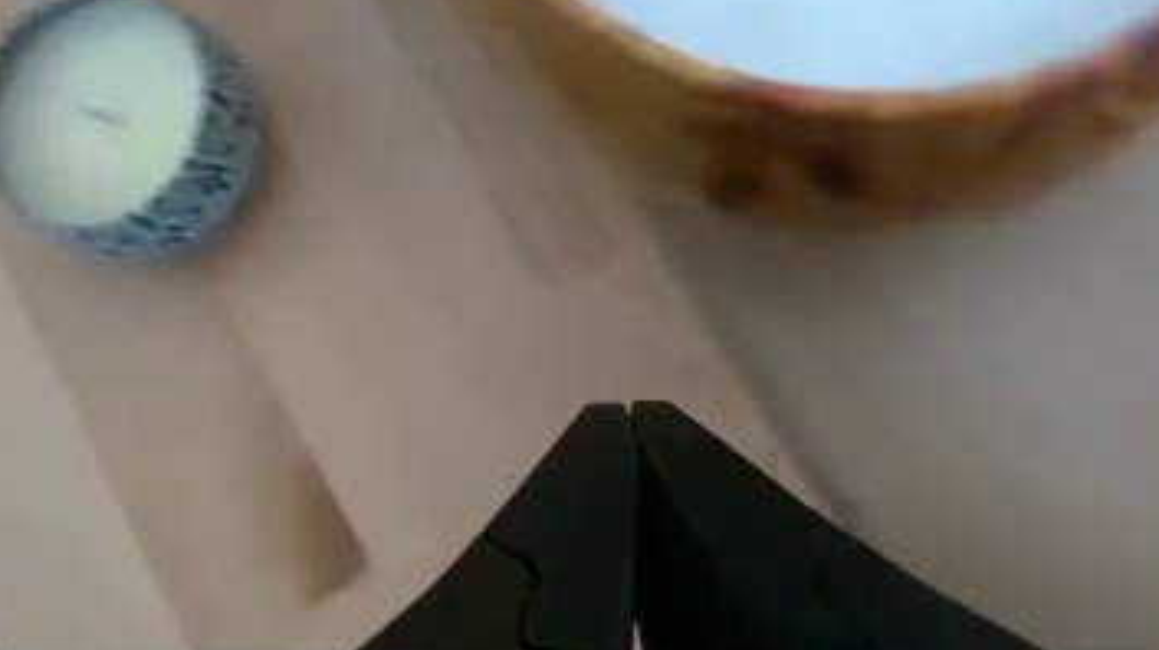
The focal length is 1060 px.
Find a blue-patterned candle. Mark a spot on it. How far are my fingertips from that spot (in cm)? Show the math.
Where the fingertips would meet: at (623, 443), depth ≈ 10.9 cm
Blue-patterned candle: at (116, 109), depth ≈ 24.2 cm
Forward = object depth - fingertip depth = 24.2 - 10.9 = 13.3 cm
Right of the fingertips ≈ -10.3 cm
Down from the fingertips ≈ -5.3 cm
Distance = sqrt(forward^2 + right^2 + down^2) = sqrt(13.3^2 + (-10.3)^2 + (-5.3)^2) = 17.6 cm
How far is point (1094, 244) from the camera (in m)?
0.23
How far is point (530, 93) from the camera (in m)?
0.26
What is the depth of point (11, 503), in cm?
25.9
